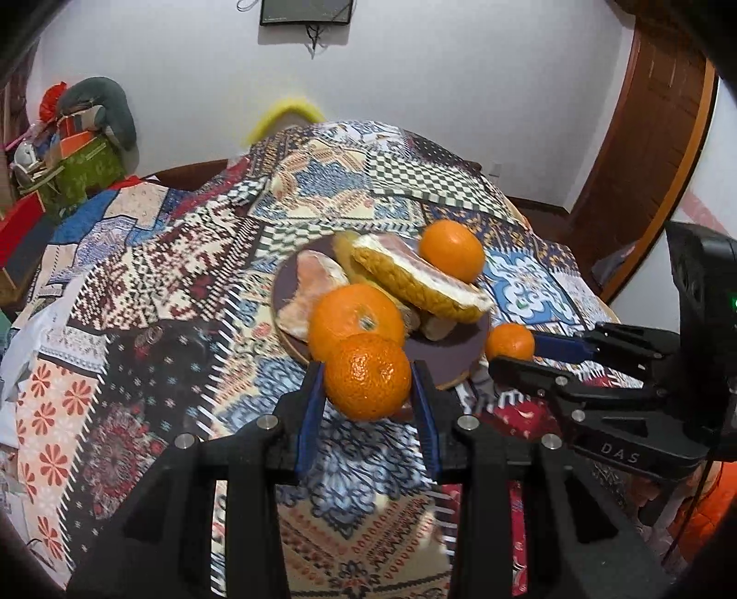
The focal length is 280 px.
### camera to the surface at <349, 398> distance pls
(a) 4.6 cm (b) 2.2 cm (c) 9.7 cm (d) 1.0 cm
(c)

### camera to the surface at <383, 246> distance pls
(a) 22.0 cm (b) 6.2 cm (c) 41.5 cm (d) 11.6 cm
(a)

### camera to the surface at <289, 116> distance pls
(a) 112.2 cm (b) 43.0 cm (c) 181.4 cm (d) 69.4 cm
(a)

